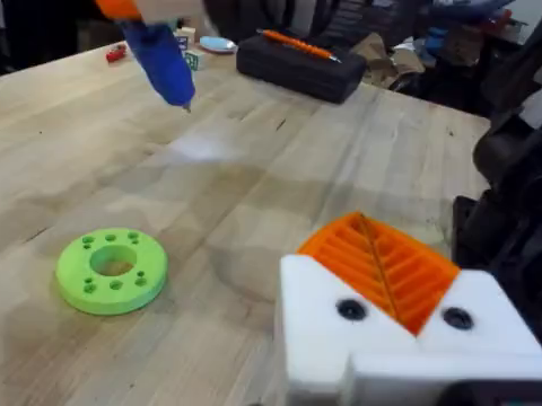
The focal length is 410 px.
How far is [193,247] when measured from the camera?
1.336ft

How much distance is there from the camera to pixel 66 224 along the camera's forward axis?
0.400 metres

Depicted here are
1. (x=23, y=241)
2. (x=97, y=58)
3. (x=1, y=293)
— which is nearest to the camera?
(x=1, y=293)

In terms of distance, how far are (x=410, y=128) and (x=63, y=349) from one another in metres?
0.672

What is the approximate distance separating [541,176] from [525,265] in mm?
97

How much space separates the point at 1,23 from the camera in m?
2.110

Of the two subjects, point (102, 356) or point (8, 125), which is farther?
point (8, 125)

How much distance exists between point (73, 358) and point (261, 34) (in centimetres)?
76.0

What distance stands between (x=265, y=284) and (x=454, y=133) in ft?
1.883

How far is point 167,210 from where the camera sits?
1.467 ft

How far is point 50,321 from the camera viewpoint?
31.1 cm

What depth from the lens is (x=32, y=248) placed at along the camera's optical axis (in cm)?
36.8

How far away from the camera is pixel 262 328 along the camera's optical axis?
344 millimetres

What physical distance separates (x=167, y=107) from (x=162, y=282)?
0.382m

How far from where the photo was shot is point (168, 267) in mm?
380

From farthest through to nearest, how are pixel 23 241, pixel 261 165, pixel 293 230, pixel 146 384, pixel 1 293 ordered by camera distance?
pixel 261 165
pixel 293 230
pixel 23 241
pixel 1 293
pixel 146 384

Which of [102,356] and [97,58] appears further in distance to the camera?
[97,58]

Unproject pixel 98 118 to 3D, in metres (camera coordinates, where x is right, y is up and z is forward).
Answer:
(-0.246, 0.120, 0.583)

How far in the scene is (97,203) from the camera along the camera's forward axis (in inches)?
17.09

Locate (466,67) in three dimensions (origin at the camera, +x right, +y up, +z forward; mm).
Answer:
(846, 588, 1807)

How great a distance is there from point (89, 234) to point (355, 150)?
42.6cm

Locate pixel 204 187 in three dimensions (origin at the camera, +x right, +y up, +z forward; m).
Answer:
(-0.080, 0.018, 0.494)

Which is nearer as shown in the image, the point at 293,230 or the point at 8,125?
the point at 293,230
